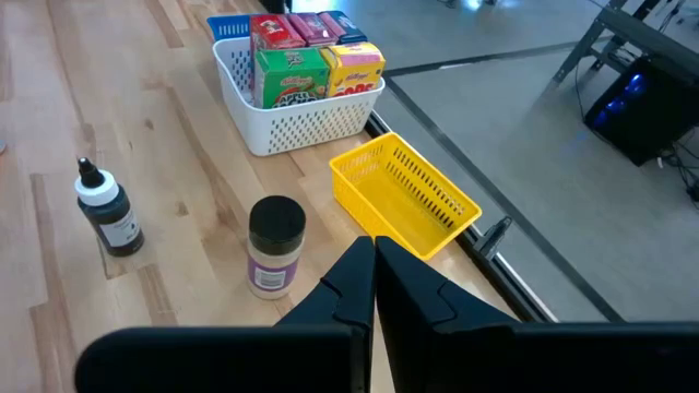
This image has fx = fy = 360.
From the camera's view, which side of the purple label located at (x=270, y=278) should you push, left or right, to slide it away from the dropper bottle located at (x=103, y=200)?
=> Left.
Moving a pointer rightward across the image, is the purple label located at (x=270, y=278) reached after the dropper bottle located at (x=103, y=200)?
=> Yes.
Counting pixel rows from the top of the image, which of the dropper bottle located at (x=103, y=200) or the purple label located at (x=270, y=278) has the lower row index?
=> The dropper bottle.
